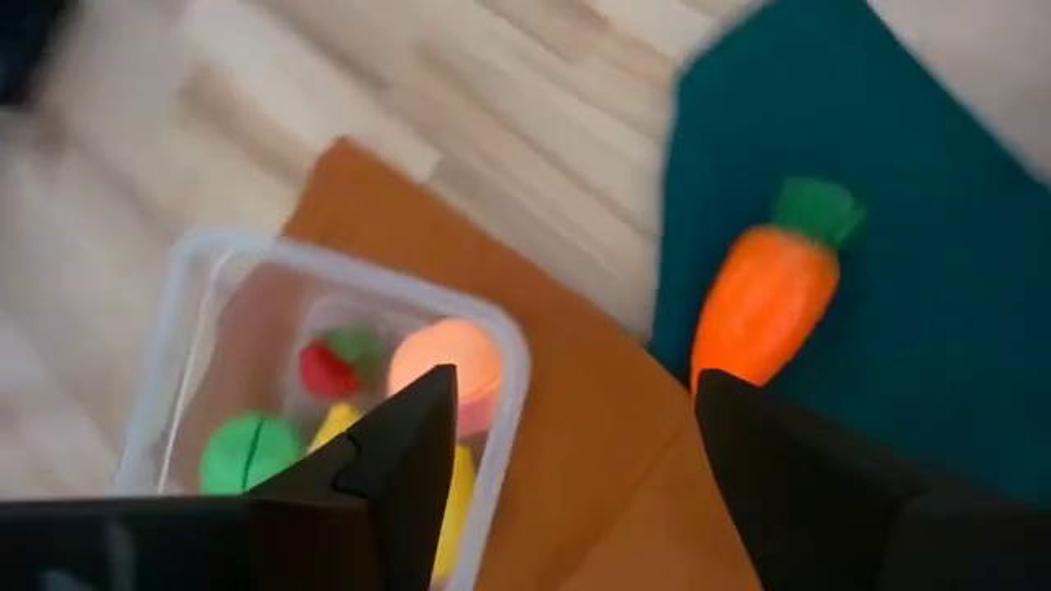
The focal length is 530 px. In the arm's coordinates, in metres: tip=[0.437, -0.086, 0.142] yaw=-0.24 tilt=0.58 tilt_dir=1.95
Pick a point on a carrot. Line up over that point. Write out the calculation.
Carrot: at (766, 302)
Where the gripper would land: (650, 371)
Gap right in the picture ~ 0.045 m
Gap up in the picture ~ 0.025 m
Picture right, in the arm's axes = (cos(yaw), sin(yaw)) = (cos(-0.24), sin(-0.24)) = (0.971, -0.238)
Picture up, in the arm's axes = (-sin(yaw), cos(yaw)) = (0.238, 0.971)
Move = gap right * picture right + gap up * picture up = 0.045 * (0.971, -0.238) + 0.025 * (0.238, 0.971) = (0.050, 0.014) m
Target = tip + move = (0.437, -0.086) + (0.050, 0.014) = (0.487, -0.072) m
Length of the move = sqrt(0.050**2 + 0.014**2) = 0.052 m
Lined up before the move (within 0.02 m)? 0.052 >= 0.02, so no
